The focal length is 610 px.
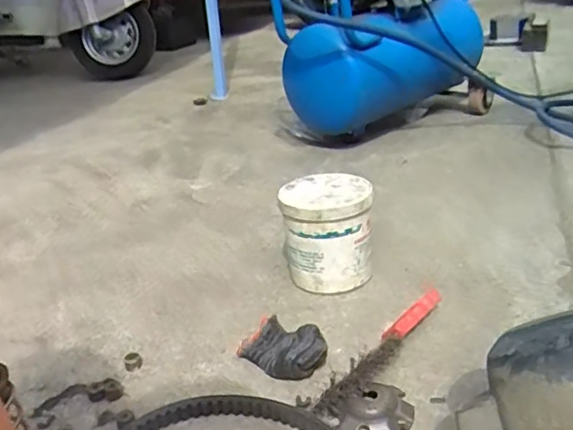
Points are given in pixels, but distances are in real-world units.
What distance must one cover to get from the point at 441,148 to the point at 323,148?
0.808ft

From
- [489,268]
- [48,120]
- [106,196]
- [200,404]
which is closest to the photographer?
[200,404]

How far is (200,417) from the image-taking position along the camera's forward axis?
1.959 feet

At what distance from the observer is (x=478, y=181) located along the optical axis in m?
1.07

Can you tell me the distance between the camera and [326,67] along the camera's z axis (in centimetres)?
120.0

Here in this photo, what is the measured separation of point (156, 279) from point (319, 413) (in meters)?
0.37

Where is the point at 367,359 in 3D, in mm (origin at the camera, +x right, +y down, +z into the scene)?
(78, 139, 581)

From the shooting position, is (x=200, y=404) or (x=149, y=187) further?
(x=149, y=187)

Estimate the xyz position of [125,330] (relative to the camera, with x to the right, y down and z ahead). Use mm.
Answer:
(-194, 140, 750)

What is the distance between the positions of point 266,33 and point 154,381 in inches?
75.68

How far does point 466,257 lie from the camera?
2.738ft

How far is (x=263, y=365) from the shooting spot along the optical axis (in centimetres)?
65.2

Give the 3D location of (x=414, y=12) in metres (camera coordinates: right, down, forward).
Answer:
(0.270, -0.426, 1.284)

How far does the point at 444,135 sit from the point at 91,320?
2.808 feet

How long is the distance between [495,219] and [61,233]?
699mm

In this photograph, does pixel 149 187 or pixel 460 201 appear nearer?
pixel 460 201

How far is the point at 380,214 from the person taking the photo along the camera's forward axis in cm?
99.2

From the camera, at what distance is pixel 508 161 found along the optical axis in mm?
1169

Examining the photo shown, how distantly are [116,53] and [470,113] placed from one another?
1173 mm

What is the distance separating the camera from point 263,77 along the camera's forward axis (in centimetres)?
193.1

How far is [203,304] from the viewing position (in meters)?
0.79

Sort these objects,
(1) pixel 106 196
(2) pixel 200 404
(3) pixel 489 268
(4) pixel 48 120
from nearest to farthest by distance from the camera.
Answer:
1. (2) pixel 200 404
2. (3) pixel 489 268
3. (1) pixel 106 196
4. (4) pixel 48 120

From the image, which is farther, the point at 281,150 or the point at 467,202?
the point at 281,150
